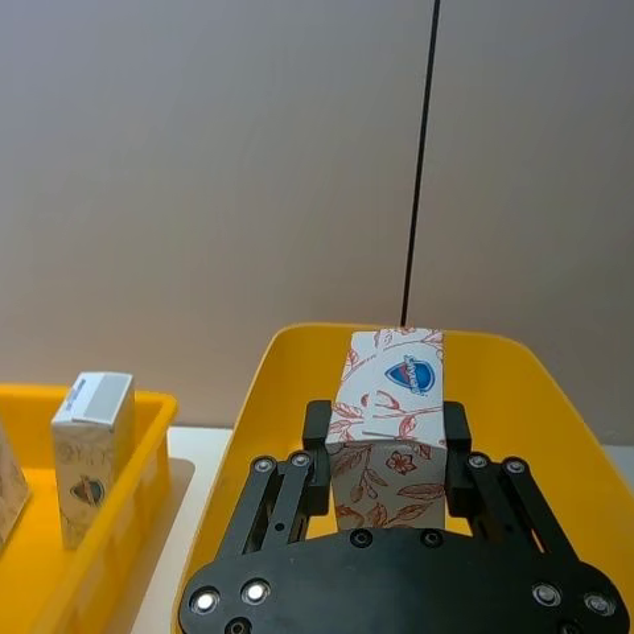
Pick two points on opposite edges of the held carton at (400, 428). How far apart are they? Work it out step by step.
Physical size ≈ 3.4 cm
Edges: (327, 430), (444, 427)
Size in the image = √((444 − 327)² + (430 − 427)²) = 117 px
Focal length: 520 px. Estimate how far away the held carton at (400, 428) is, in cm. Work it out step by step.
Depth = focal length × physical size / size in the image = 520 × 3.4 / 117 = 15.1 cm
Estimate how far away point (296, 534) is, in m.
0.14
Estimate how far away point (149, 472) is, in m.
0.35
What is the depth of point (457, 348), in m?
0.43
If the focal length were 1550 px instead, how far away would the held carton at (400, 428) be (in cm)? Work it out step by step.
Depth = focal length × physical size / size in the image = 1550 × 3.4 / 117 = 45.0 cm
